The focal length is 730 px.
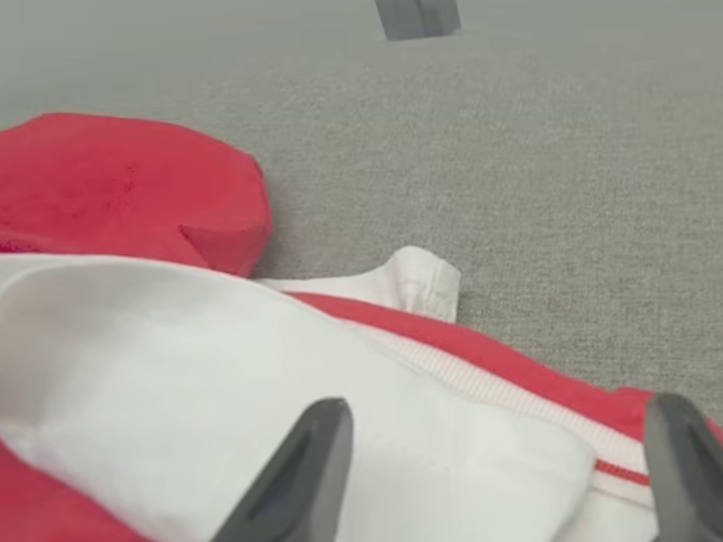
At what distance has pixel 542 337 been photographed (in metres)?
0.188

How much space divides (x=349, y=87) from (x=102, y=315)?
23.4 cm

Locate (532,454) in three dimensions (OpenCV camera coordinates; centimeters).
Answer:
(2.7, 2.9, 11.2)

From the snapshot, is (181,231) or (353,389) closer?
(353,389)

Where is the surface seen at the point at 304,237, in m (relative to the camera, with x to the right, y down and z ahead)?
(-0.018, -0.011, 0.251)

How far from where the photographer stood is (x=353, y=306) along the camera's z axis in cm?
16.3

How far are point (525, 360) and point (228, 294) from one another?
0.061 meters

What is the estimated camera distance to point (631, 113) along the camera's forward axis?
0.266 meters

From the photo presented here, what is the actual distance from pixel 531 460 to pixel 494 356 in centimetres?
4.0

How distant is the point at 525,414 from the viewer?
0.397 feet

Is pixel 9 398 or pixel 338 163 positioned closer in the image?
pixel 9 398

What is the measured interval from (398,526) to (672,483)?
0.041 m

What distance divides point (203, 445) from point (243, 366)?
1.5 cm

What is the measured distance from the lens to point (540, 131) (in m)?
0.269

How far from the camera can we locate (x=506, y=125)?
27.9cm

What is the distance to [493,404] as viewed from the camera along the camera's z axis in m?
0.131

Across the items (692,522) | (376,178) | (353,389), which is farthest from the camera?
(376,178)

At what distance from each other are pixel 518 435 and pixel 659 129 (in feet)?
0.579

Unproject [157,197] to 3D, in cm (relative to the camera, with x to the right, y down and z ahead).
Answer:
(-6.6, -2.3, 25.9)

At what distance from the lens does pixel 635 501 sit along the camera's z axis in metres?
0.111

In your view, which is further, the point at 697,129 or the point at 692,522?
the point at 697,129

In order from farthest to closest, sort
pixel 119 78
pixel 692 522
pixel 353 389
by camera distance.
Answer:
pixel 119 78 → pixel 353 389 → pixel 692 522

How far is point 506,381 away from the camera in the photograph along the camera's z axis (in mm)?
140
